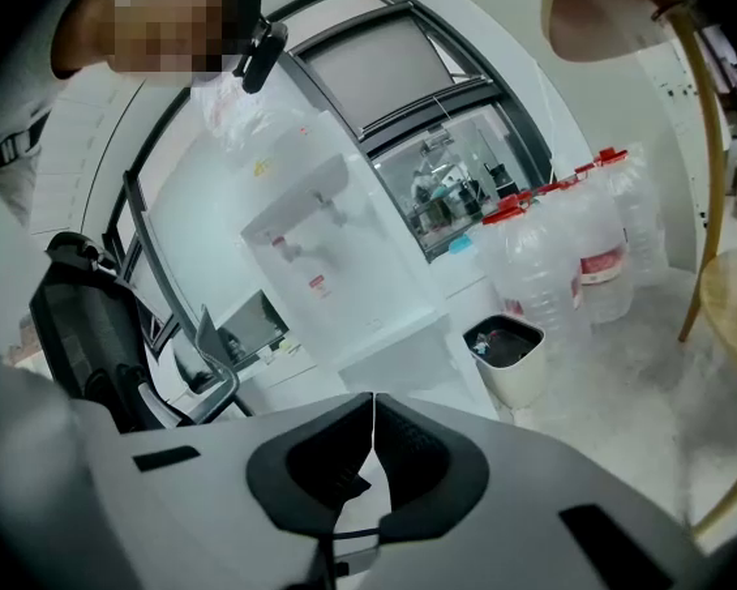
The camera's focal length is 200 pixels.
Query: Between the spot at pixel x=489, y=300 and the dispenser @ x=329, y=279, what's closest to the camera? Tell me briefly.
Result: The dispenser @ x=329, y=279 is the nearer one.
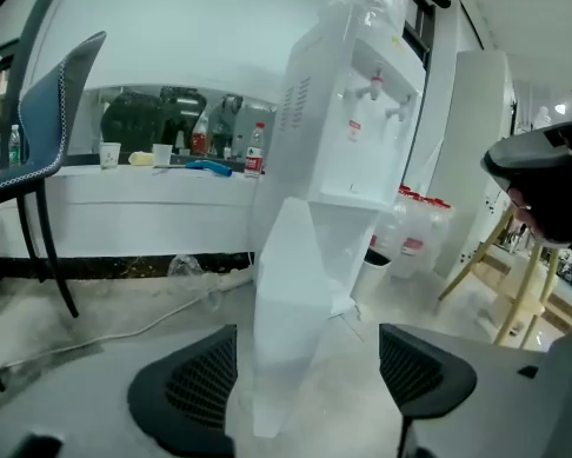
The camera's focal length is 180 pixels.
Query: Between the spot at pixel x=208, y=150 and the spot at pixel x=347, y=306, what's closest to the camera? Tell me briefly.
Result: The spot at pixel x=347, y=306 is the nearer one.
